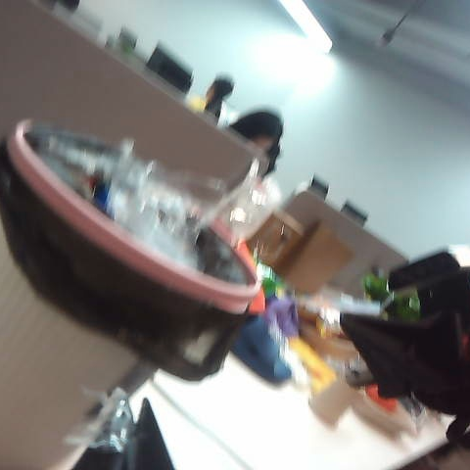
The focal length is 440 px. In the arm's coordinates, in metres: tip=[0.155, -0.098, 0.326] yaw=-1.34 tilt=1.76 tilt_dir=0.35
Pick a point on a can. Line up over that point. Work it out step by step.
Can: at (2, 334)
Going straight down, the gripper lands: below the image
Offset right in the image ≈ -0.050 m
Offset up in the image ≈ 0.223 m
Image right, in the arm's axes = (cos(yaw), sin(yaw)) = (cos(-1.34), sin(-1.34)) = (0.229, -0.973)
Image up, in the arm's axes = (-sin(yaw), cos(yaw)) = (0.973, 0.229)
Move = offset right × image right + offset up × image up = -0.050 × (0.229, -0.973) + 0.223 × (0.973, 0.229) = (0.206, 0.100) m
Goal = tip + move = (0.155, -0.098) + (0.206, 0.100) = (0.361, 0.002) m
Distance to move = √(0.206² + 0.100²) = 0.229 m
Lined up before moving (within 0.02 m)? 0.229 ≥ 0.02, so no
